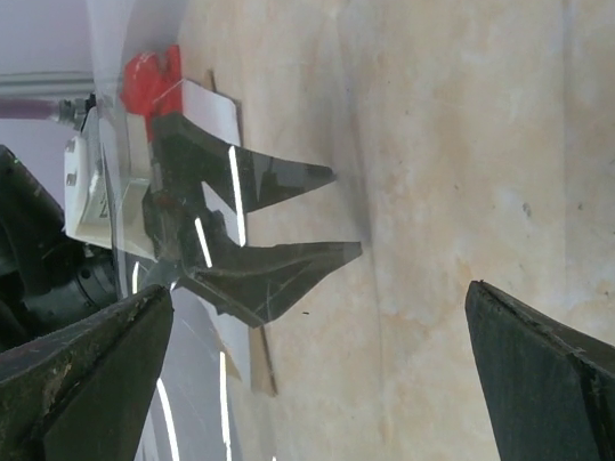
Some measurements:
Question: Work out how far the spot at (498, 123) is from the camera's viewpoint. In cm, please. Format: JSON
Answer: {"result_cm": 21.1}

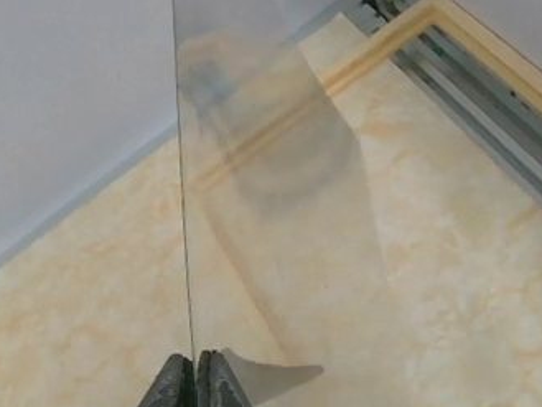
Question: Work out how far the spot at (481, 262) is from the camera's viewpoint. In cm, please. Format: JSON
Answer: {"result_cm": 60.2}

